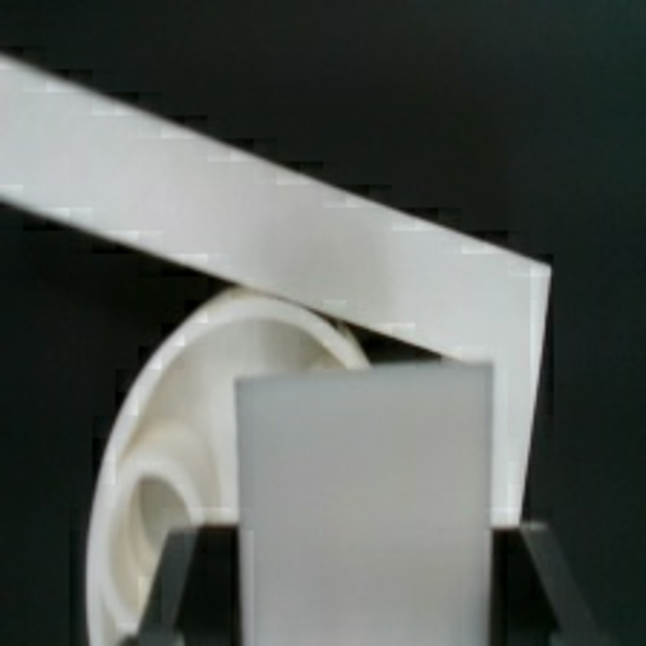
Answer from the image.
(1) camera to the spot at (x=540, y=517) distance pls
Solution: 16.5 cm
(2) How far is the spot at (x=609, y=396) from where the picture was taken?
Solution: 16.3 cm
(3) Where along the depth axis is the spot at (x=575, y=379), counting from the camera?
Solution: 16.2 cm
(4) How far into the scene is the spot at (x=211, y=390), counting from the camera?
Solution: 15.0 cm
